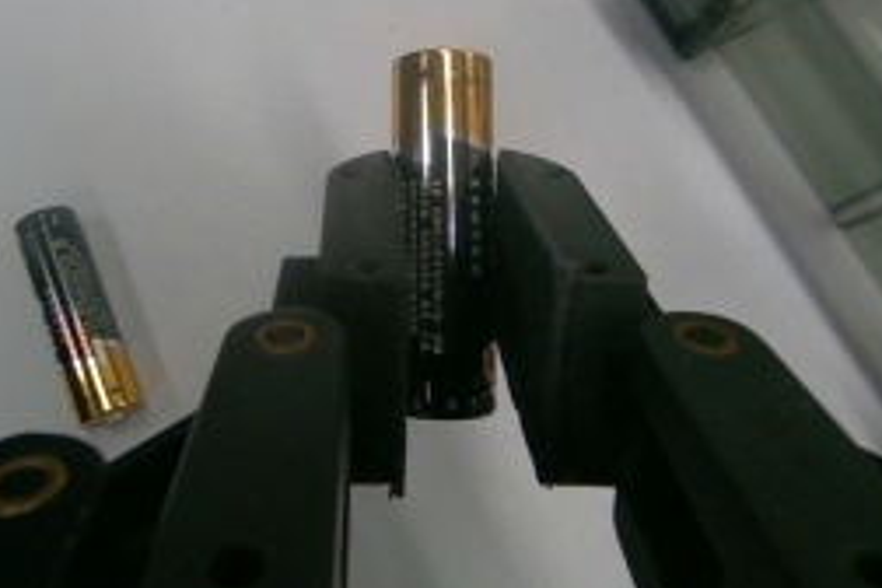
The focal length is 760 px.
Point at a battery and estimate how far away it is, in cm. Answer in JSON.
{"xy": [92, 358], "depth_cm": 16.3}
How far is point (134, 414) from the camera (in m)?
0.170
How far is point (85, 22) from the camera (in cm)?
19.7
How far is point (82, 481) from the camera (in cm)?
5.4
